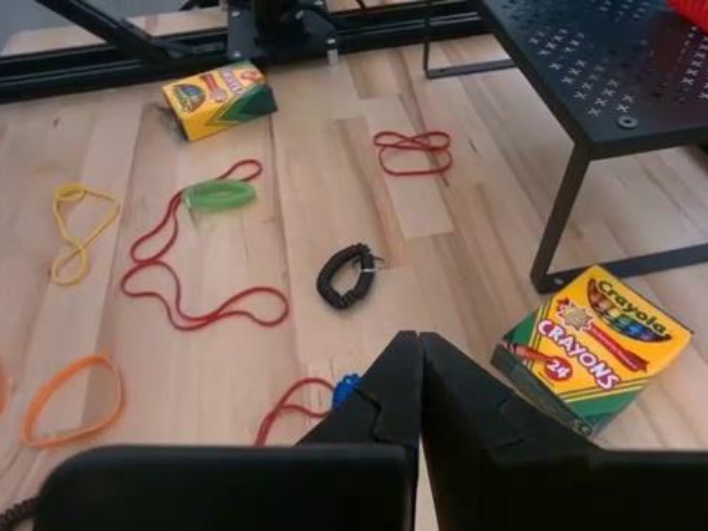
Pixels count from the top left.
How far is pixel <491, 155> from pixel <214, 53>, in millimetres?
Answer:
Around 338 mm, point to point.
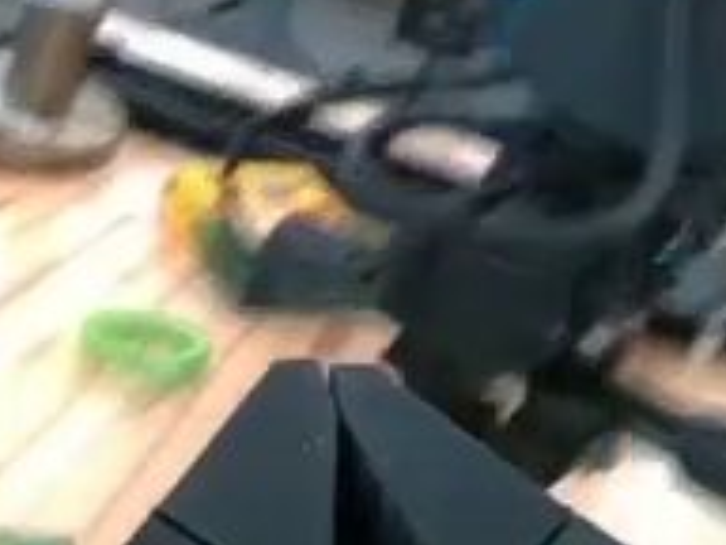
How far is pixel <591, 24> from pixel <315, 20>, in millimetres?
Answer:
Around 3309 mm, point to point.
